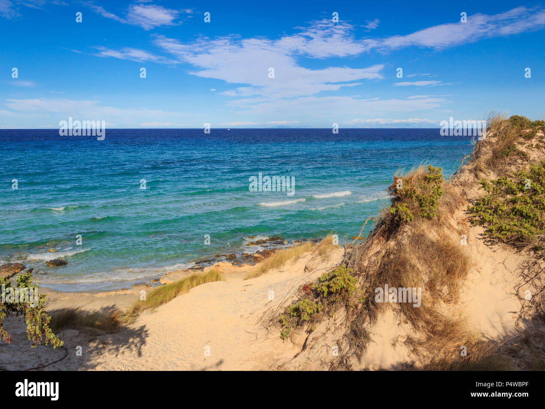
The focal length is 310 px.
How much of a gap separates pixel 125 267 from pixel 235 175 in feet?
80.5

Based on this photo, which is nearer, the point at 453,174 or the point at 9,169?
the point at 453,174

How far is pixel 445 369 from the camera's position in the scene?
5746 millimetres

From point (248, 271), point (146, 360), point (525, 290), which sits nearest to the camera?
point (525, 290)

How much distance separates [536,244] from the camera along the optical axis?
6963mm

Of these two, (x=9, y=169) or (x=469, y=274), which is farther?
(x=9, y=169)

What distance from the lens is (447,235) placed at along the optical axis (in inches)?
304

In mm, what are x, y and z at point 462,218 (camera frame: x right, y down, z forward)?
(4978, 364, 8207)

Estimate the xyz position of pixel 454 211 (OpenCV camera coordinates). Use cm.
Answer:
(480, 17, 826)

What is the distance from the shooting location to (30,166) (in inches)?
1746

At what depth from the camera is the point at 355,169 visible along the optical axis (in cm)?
4384

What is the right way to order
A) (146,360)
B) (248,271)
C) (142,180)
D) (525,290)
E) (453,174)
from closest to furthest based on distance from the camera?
(525,290) → (146,360) → (453,174) → (248,271) → (142,180)

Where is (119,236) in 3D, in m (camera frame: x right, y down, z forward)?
(-9.66, 2.04, 19.74)

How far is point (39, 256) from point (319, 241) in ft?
51.3

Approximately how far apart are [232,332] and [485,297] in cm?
648

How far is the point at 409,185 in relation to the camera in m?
8.10

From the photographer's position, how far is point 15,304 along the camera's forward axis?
565 cm

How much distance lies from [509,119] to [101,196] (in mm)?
30274

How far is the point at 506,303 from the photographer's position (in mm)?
6562

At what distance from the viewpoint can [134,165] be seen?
47.6 metres

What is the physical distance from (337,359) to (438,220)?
165 inches

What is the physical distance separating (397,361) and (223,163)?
46571 millimetres

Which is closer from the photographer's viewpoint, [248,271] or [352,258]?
[352,258]
